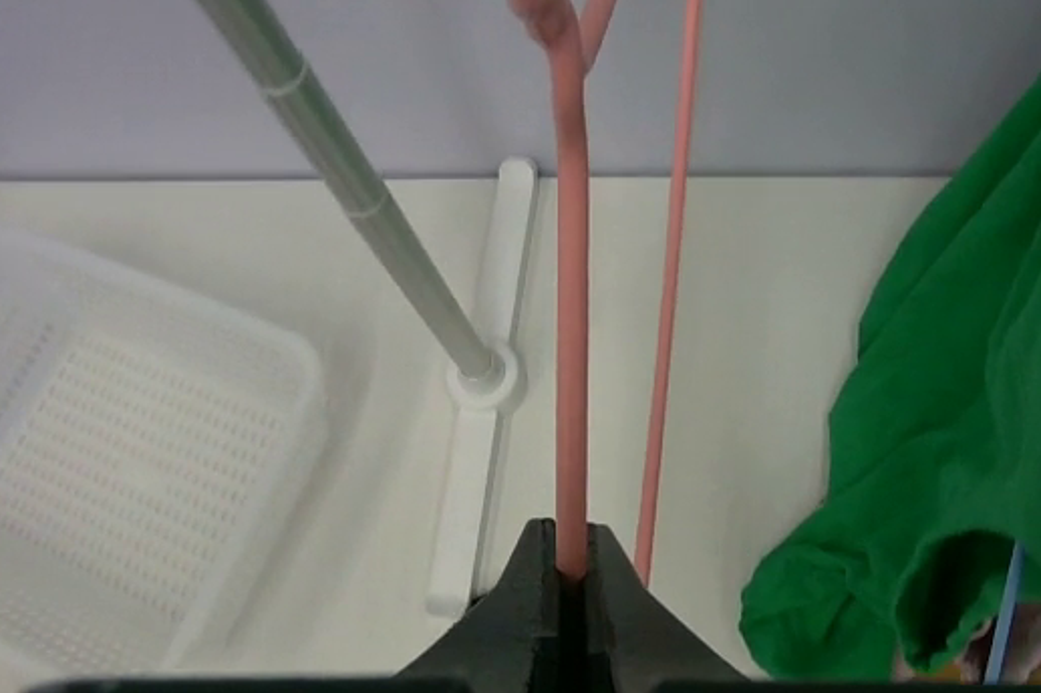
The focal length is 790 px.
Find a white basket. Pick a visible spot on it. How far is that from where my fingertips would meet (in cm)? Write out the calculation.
Where the fingertips would meet: at (572, 538), depth: about 14.9 cm
White basket: at (127, 428), depth: about 63.8 cm
Ahead = object depth - fingertip depth = 63.8 - 14.9 = 48.9 cm
Right of the fingertips: about -36.9 cm
Down from the fingertips: about -2.6 cm
Total distance = sqrt(ahead^2 + right^2 + down^2) = sqrt(48.9^2 + (-36.9)^2 + (-2.6)^2) = 61.3 cm
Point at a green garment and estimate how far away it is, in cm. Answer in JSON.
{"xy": [929, 546], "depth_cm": 33.3}
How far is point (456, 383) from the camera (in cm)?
57.8
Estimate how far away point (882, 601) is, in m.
0.42
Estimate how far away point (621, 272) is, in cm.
61.5
